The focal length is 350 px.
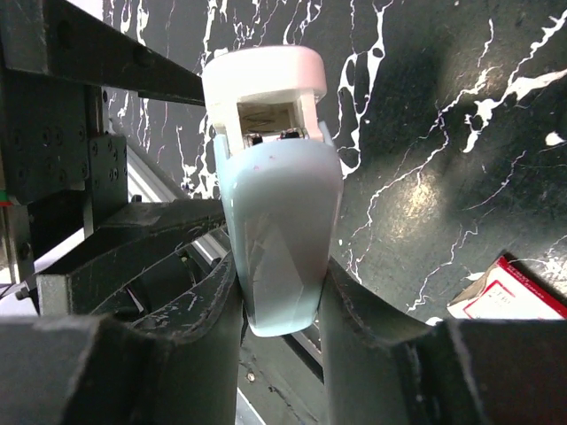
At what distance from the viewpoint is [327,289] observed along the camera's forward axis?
0.12 m

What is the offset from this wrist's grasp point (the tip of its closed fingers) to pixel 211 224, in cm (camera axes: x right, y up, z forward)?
(-3.7, 1.5, 3.0)

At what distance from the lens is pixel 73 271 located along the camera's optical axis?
0.12 metres

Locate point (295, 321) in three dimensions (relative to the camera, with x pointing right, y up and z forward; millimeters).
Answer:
(3, -40, 132)

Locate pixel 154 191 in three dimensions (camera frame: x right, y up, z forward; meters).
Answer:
(-0.165, 0.031, 0.430)

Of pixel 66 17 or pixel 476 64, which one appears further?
pixel 476 64

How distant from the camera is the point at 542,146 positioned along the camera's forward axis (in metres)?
0.15

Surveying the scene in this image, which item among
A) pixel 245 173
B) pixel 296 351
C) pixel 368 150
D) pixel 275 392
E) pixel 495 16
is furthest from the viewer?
pixel 275 392

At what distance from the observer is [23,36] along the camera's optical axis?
0.298ft

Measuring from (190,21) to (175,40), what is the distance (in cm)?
3.1

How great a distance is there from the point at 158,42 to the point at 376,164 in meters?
0.27

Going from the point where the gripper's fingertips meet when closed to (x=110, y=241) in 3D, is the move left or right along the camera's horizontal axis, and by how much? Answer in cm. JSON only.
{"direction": "left", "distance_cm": 7.0}

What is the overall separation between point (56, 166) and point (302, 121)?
0.307ft

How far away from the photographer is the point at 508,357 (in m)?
0.03

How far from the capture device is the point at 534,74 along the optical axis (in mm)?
147

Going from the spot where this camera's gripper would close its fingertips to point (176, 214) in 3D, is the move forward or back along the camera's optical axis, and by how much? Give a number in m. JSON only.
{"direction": "forward", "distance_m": 0.025}

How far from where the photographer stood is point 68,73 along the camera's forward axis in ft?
0.33

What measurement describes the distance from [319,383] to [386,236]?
155mm

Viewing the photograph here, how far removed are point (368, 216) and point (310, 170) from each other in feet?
0.51

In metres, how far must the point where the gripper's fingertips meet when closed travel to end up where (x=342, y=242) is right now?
0.10

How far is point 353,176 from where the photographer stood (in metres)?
0.22

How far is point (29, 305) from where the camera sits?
28.5 centimetres

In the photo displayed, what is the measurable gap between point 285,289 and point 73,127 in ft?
0.34

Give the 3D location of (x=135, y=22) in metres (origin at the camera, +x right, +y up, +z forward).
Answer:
(-0.161, 0.207, 0.367)

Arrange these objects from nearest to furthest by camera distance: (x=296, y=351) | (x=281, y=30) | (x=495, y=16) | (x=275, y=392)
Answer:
(x=495, y=16)
(x=281, y=30)
(x=296, y=351)
(x=275, y=392)

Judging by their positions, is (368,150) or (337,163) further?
(368,150)

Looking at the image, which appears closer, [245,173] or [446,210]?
[245,173]
